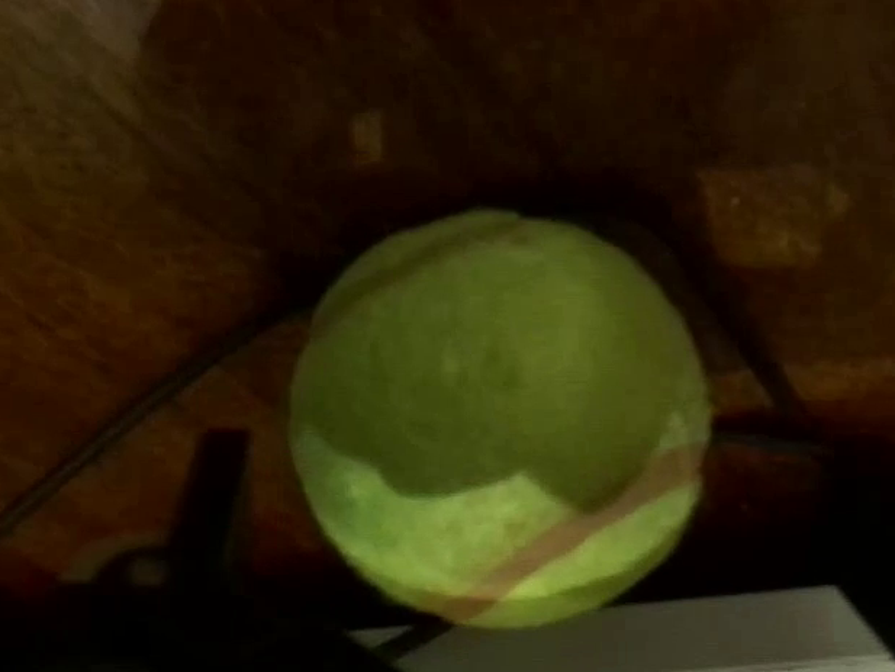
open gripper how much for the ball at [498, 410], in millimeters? ~61 millimeters
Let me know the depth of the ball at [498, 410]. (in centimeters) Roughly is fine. ~14 centimeters
